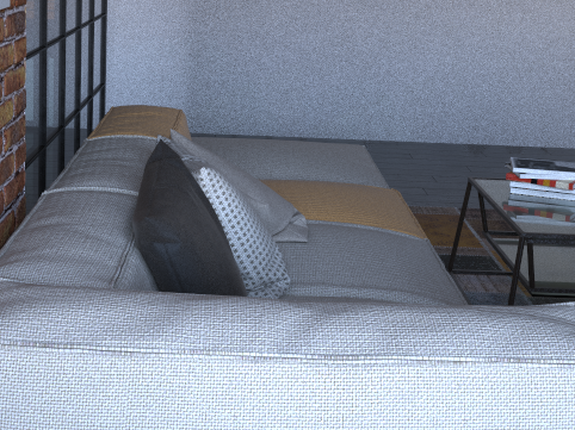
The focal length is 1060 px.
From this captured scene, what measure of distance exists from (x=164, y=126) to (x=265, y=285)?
1.01 metres

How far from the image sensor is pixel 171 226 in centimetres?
211

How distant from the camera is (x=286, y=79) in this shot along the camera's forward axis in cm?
669

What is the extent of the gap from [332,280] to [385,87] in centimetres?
420

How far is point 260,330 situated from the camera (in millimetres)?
1662

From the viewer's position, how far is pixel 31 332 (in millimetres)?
1604

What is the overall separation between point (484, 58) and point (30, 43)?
149 inches

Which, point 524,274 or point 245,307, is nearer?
point 245,307

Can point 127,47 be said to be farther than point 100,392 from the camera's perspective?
Yes

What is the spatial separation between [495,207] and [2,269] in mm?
2030

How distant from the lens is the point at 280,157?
13.7 feet

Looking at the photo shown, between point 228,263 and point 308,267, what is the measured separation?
0.49 meters

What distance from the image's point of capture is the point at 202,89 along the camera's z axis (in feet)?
22.0

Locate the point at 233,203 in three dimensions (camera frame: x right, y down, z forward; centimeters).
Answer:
(-13, -3, 248)

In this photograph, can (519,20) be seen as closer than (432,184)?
No

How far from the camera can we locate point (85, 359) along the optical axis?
5.25 feet

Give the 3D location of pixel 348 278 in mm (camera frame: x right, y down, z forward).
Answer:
(155, 159, 2704)

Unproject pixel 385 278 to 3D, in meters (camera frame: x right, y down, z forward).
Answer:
(0.25, 0.16, 2.74)

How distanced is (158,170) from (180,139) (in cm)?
70

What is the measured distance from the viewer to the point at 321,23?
21.7 ft

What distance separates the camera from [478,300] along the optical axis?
3.83 metres

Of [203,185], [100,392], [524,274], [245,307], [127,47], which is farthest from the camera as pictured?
[127,47]

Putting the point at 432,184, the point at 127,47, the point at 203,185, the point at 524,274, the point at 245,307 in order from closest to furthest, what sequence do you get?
the point at 245,307 < the point at 203,185 < the point at 524,274 < the point at 432,184 < the point at 127,47
